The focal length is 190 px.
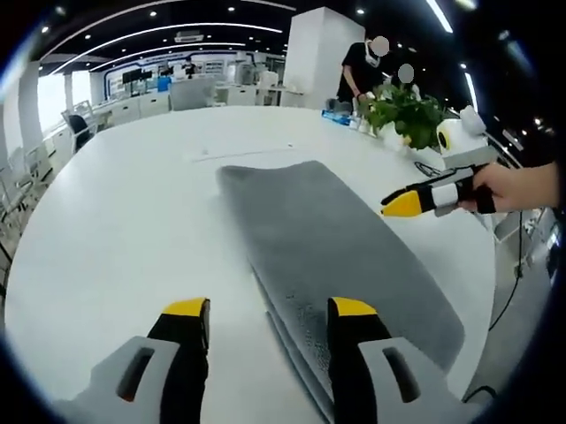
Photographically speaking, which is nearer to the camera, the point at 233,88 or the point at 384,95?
the point at 384,95

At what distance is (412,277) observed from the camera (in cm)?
16.9

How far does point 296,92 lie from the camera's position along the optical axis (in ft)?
8.172

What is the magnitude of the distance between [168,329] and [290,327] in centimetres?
9.7

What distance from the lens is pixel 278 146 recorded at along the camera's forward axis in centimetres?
41.5

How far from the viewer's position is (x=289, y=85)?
290.7 cm

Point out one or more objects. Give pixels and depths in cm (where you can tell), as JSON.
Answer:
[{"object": "white table", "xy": [115, 230]}, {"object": "folded grey towel", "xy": [336, 238], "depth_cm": 20.3}]

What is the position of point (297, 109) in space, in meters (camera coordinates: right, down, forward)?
(0.116, -0.593, 0.922)

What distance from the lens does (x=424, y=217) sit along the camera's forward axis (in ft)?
0.954

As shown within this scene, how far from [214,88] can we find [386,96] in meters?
2.099

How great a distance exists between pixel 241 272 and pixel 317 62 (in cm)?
336.0

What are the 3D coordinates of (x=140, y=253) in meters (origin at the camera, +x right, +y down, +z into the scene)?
(-0.146, 0.041, 0.159)

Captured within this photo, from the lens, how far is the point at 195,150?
0.354 metres

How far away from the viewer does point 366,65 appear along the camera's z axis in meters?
1.055

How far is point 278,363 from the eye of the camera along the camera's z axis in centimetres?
10.9

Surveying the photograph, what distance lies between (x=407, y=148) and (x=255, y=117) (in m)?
0.627

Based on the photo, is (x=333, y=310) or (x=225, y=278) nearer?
(x=333, y=310)

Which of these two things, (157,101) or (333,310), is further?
(157,101)
